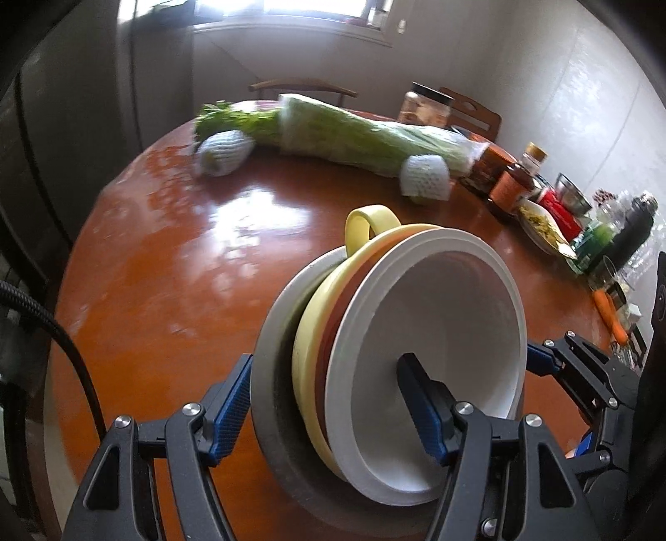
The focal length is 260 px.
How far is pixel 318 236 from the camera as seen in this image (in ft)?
0.772

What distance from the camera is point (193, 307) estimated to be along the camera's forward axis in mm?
170

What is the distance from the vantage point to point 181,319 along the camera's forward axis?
16.2cm

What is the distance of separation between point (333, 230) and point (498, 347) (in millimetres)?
182

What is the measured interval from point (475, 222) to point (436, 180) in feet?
0.368

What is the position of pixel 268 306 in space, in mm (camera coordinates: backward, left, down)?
(-184, 46, 11)

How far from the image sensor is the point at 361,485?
0.061 metres

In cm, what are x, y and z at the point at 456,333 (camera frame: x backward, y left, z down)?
(-12.1, -6.6, 2.2)

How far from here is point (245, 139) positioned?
252mm

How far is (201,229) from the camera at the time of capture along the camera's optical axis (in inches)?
8.37

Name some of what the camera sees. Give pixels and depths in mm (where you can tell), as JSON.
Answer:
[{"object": "yellow handled bowl", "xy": [366, 224]}, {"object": "grey plate", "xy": [271, 366], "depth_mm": 85}, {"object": "round brown table", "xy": [166, 266], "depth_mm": 183}, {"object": "carrot", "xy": [610, 312]}, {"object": "white bowl", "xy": [441, 333], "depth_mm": 122}]

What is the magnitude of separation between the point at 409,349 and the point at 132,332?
186mm

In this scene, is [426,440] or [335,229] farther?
[335,229]

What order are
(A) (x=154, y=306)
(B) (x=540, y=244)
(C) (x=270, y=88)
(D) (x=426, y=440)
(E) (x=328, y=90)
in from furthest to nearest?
1. (E) (x=328, y=90)
2. (C) (x=270, y=88)
3. (B) (x=540, y=244)
4. (A) (x=154, y=306)
5. (D) (x=426, y=440)

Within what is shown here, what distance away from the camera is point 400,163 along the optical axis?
11.58 inches

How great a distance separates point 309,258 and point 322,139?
0.567 feet

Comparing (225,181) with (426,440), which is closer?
(426,440)

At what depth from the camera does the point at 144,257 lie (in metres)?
0.182
